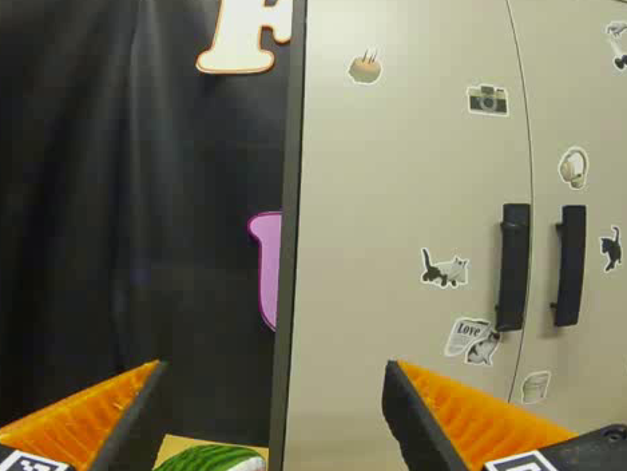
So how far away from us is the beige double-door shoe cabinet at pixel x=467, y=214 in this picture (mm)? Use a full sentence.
The depth of the beige double-door shoe cabinet at pixel x=467, y=214 is 422 mm.
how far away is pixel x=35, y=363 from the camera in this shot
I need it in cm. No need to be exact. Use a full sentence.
From the viewpoint of this photo, pixel x=35, y=363 is 59 cm away.
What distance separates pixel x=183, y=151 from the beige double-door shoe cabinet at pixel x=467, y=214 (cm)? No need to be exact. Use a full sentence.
Taking depth into account, pixel x=183, y=151 and the beige double-door shoe cabinet at pixel x=467, y=214 are 66 cm apart.
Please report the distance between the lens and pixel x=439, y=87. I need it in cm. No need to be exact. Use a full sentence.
The camera sees pixel x=439, y=87 at a depth of 42 cm.
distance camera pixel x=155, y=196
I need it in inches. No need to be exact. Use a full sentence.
Pixel x=155, y=196 lies at roughly 35 in from the camera.
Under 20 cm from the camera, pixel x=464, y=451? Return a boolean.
true
